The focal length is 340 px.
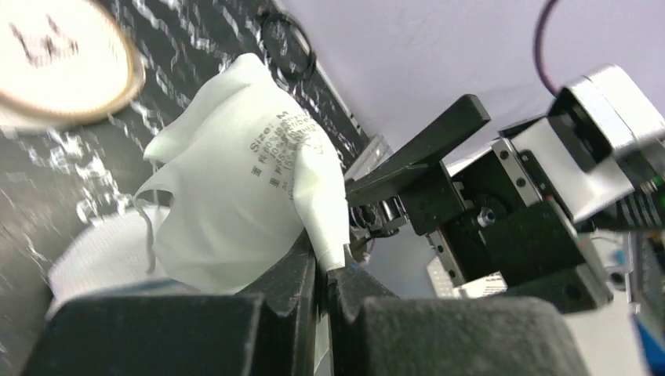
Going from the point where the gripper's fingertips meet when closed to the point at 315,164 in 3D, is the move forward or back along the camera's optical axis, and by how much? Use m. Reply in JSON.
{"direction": "back", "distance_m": 0.030}

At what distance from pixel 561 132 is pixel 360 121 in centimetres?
63.2

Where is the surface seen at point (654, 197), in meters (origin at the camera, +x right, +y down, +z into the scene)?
(0.195, 0.003, 0.199)

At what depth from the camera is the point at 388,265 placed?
0.74m

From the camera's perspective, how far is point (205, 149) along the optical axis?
158 millimetres

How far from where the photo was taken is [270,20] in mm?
670

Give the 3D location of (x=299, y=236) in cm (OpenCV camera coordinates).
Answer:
(-1.0, 1.7, 12.6)

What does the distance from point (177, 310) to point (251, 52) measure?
0.65m

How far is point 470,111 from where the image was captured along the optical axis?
20.6cm

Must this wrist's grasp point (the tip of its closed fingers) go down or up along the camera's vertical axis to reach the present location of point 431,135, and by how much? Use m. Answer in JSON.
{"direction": "up", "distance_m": 0.054}

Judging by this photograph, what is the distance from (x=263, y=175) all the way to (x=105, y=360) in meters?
0.12

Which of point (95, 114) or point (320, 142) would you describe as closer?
point (320, 142)

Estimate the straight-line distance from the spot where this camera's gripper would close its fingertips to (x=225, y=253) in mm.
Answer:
49

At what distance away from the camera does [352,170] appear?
2.429 feet

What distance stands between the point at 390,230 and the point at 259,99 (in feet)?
1.45

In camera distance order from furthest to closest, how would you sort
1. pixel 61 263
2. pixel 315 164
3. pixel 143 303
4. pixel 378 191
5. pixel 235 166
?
pixel 61 263
pixel 378 191
pixel 235 166
pixel 315 164
pixel 143 303

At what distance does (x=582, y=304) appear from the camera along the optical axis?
0.17m

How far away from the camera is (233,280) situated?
0.546ft

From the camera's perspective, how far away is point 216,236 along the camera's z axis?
6.41 inches

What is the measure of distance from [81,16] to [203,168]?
1.262 ft

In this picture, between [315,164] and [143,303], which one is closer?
[143,303]

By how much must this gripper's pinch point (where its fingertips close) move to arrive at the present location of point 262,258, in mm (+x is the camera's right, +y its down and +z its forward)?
(-27, 12, 4)

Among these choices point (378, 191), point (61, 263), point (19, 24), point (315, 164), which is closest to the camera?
point (315, 164)

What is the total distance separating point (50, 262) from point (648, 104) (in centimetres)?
47.8

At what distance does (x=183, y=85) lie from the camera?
1.639 feet

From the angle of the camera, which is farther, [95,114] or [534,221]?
[95,114]

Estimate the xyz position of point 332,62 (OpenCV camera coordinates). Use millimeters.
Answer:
(15, -298, 780)
